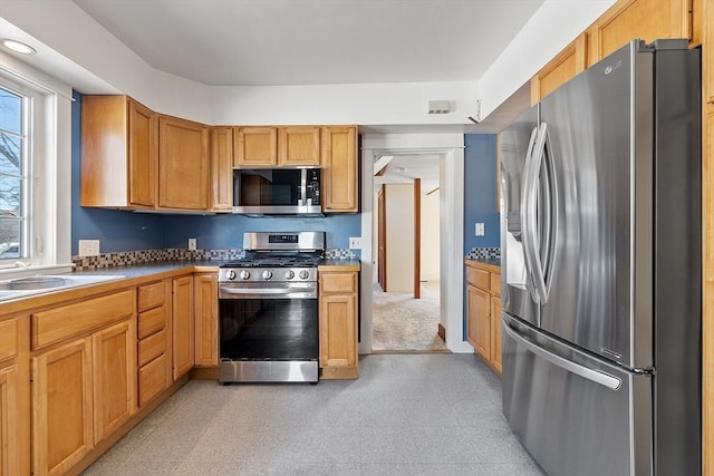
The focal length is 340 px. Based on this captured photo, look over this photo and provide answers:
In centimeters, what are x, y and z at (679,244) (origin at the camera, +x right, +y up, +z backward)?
(101, -2, -107)

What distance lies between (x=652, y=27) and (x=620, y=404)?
1355 mm

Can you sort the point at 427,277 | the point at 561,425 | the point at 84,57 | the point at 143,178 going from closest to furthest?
the point at 561,425 < the point at 84,57 < the point at 143,178 < the point at 427,277

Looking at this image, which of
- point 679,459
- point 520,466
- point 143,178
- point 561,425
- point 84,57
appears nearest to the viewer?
point 679,459

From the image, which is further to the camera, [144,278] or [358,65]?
[358,65]

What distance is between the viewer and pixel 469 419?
83.6 inches

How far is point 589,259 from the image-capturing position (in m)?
1.23

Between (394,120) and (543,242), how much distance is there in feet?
6.26

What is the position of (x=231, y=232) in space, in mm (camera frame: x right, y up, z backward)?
(-1214, 54, -3295)

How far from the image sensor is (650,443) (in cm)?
108

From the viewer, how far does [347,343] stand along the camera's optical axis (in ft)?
8.77

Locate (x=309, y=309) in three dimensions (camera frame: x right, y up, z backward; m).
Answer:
(-0.37, -0.55, -2.64)

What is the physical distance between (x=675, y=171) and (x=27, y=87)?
318 cm

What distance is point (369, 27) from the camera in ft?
7.12

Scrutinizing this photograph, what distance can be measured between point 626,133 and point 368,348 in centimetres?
267

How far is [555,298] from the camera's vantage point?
4.59ft

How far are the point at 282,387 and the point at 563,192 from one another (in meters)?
2.29

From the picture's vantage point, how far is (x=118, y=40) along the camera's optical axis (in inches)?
90.4

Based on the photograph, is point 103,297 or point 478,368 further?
point 478,368

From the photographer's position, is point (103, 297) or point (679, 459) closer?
point (679, 459)

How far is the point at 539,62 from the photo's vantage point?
6.64 ft

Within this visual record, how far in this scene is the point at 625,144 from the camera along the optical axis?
1.10 m

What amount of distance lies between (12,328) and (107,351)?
1.81ft
